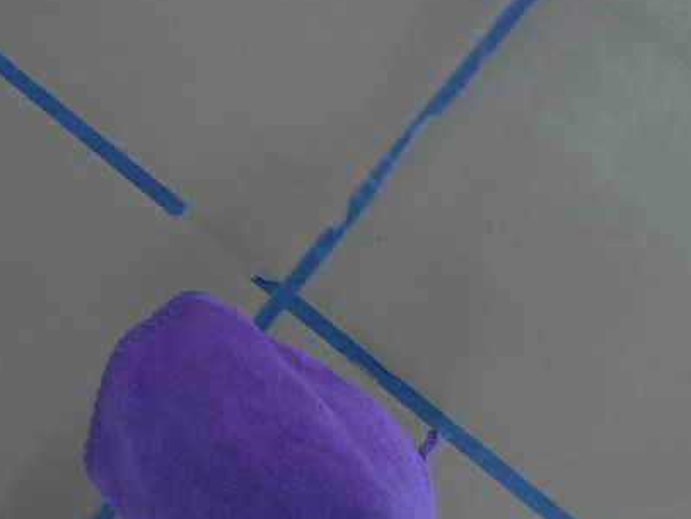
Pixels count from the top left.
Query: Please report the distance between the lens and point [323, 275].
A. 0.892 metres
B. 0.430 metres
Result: B. 0.430 metres
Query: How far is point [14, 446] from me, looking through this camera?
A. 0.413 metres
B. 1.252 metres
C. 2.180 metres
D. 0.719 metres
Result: A. 0.413 metres
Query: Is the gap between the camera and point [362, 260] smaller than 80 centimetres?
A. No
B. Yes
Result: B. Yes
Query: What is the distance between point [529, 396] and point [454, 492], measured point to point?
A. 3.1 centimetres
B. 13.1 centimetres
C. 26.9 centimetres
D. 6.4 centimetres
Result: D. 6.4 centimetres
